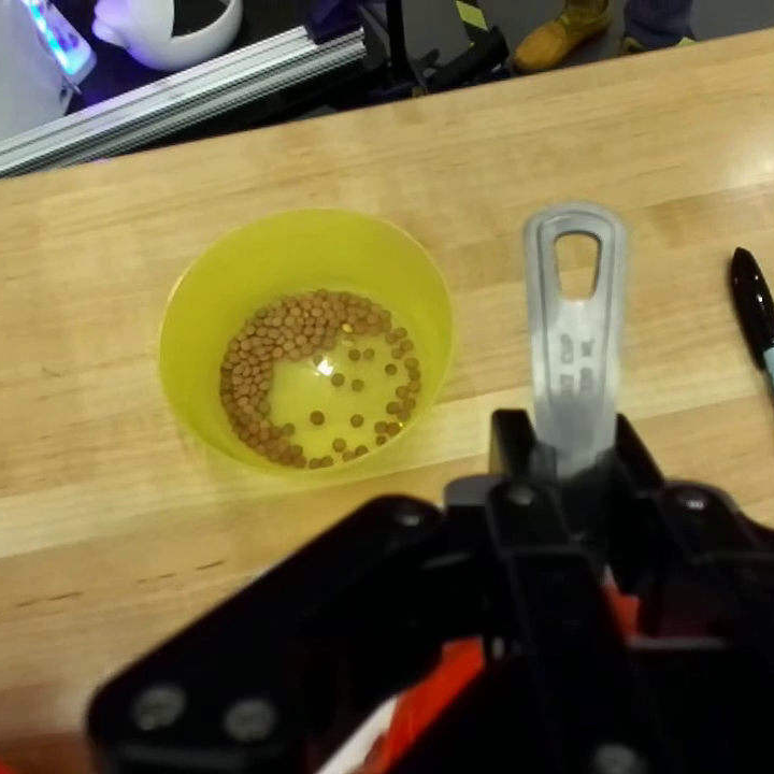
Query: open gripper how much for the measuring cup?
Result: 0.7 in
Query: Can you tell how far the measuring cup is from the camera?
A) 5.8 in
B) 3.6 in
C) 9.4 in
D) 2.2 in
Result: A
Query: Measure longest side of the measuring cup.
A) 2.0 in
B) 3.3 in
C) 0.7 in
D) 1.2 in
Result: A
